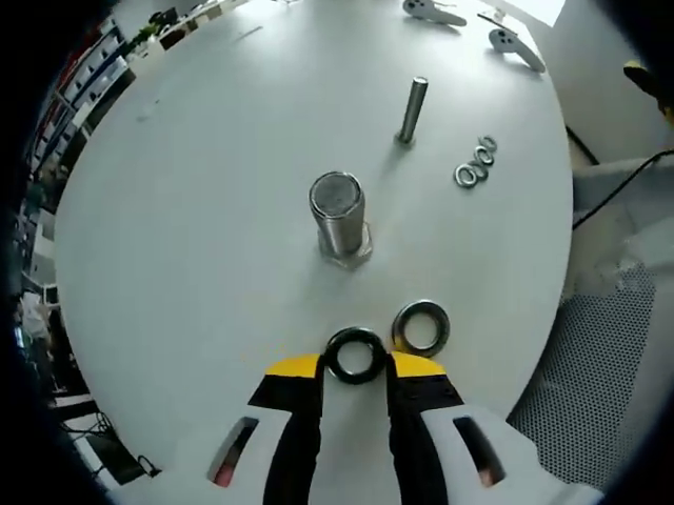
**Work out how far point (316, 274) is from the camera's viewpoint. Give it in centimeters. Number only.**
13.6

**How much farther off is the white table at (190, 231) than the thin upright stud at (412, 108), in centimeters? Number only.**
2.9

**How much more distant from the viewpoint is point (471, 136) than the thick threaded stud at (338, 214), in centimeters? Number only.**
8.0

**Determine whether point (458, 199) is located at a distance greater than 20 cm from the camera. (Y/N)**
N

